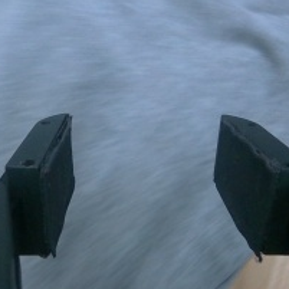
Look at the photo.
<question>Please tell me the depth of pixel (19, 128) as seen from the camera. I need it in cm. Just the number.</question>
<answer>15.9</answer>
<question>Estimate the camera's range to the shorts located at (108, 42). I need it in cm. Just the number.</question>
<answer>18.7</answer>
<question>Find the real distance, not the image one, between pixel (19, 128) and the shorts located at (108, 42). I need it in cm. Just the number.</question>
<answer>7.5</answer>
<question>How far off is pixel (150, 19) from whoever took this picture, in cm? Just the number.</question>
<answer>19.8</answer>
